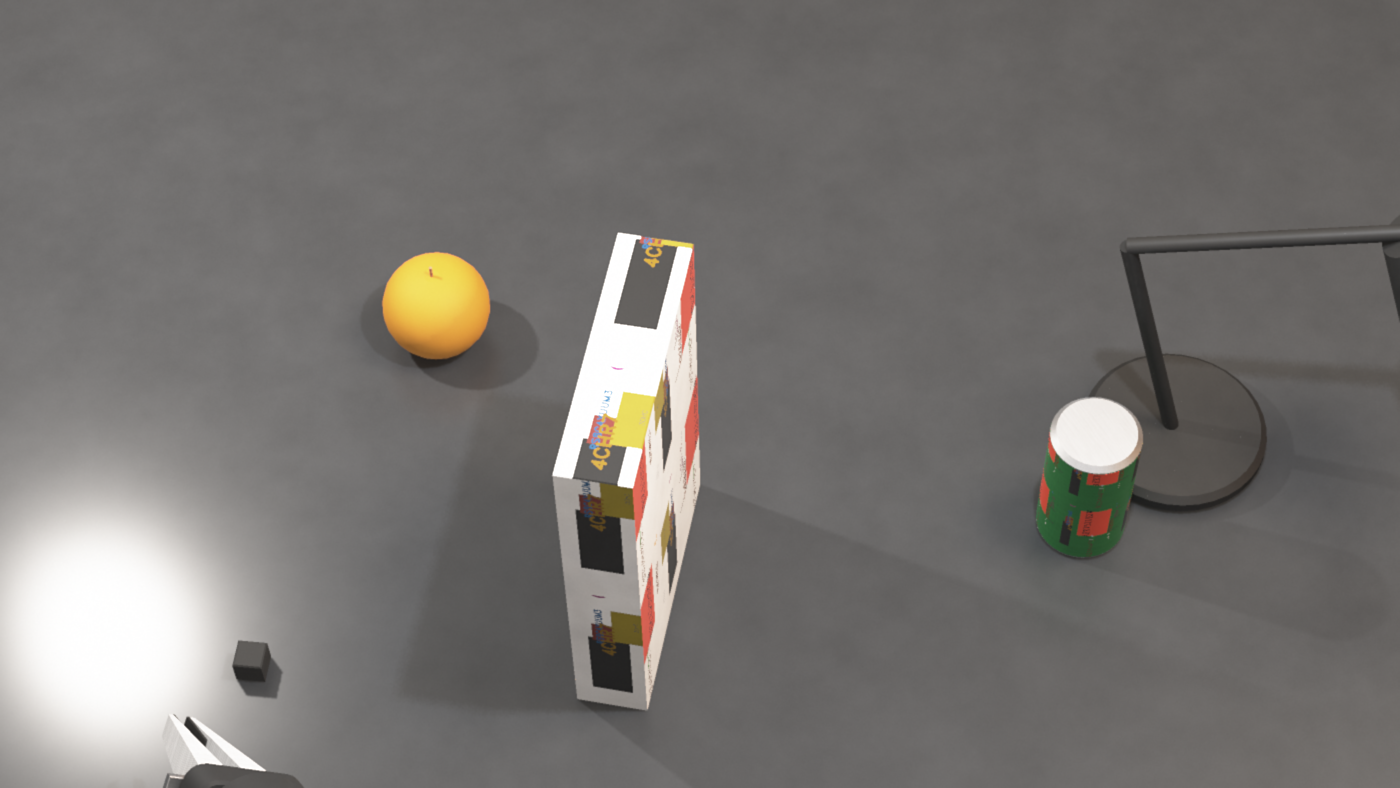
[request] Point (362, 575) is how far from the camera? In feet, please. Return JSON.
[reply] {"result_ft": 6.5}
[request] Can you estimate how far the block near (251, 661) is from point (1393, 270)? In feet, please. Return JSON.
[reply] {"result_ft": 2.8}
[request] More than 4 feet between the camera and the block near (251, 661)? Return JSON.
[reply] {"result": true}
[request] From this vantage point, how far off is the box near (630, 470)? In feet, please. Return JSON.
[reply] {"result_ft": 5.5}
